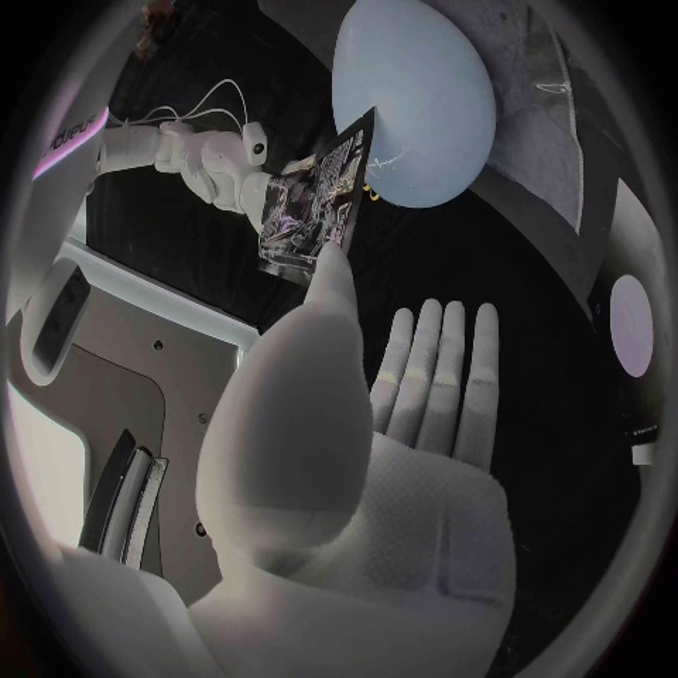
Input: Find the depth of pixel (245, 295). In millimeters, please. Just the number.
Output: 1362
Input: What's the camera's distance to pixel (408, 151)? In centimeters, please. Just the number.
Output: 12.9
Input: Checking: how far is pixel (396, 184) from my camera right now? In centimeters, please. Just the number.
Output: 16.6
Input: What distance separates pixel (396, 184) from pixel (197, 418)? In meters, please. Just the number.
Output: 1.409
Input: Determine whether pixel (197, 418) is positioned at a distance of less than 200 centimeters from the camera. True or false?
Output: true
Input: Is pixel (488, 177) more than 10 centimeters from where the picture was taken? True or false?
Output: true
